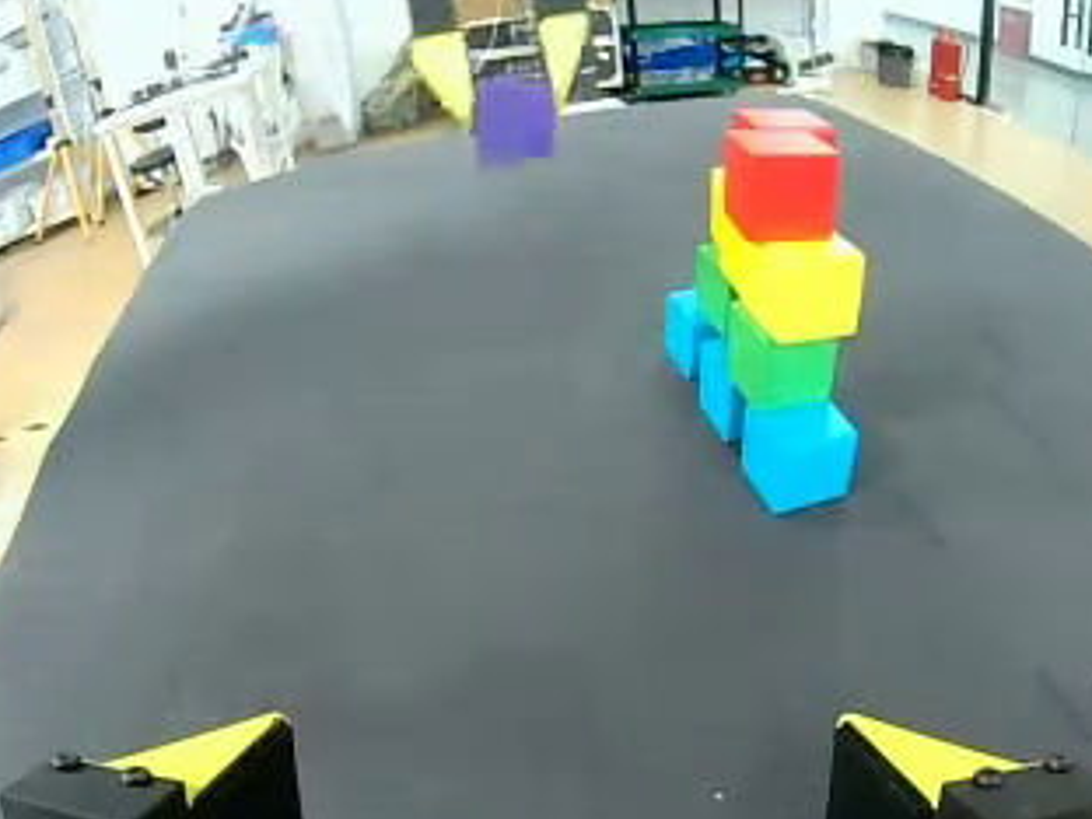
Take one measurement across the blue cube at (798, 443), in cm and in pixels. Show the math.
Physical size ≈ 3.4 cm
Edges: (795, 407), (805, 504)
Size in pixels = √((805 - 795)² + (504 - 407)²) = 98 px
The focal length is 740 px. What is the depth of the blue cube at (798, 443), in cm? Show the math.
Depth = focal length · physical size / size in pixels = 740 · 3.4 / 98 = 25.7 cm
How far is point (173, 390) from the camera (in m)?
0.360
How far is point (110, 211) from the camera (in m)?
3.391
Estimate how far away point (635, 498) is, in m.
0.268
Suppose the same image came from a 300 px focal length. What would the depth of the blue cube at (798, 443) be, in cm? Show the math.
Depth = focal length · physical size / size in pixels = 300 · 3.4 / 98 = 10.4 cm
